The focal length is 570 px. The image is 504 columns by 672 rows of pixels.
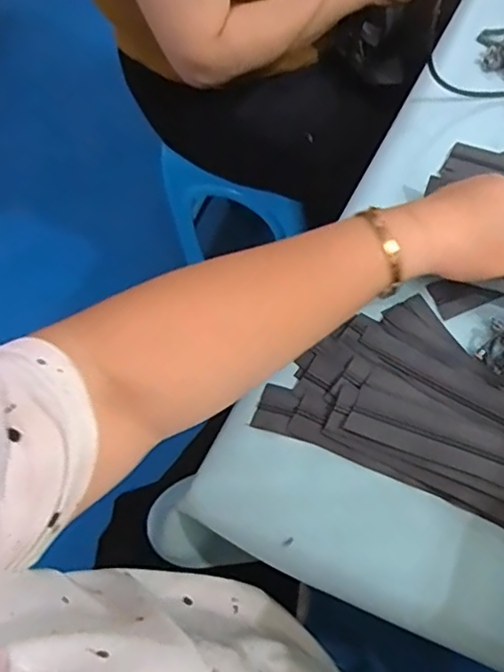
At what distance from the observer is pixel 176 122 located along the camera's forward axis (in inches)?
38.00

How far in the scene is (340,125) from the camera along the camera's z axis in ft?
2.680

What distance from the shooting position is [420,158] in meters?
0.565

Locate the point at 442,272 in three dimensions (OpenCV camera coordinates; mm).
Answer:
(122, -39, 345)

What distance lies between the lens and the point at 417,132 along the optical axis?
1.880 ft

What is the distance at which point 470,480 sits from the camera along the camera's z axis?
1.286ft

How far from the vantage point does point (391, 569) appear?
1.267 feet

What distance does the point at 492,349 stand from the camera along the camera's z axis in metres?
0.443

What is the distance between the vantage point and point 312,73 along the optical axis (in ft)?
2.732

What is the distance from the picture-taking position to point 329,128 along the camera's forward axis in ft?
2.680

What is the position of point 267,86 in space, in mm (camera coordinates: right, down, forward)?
(33, -343, 828)

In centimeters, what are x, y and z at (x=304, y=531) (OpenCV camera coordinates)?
(4.2, 14.4, 40.9)

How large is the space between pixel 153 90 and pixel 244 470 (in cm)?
70.8
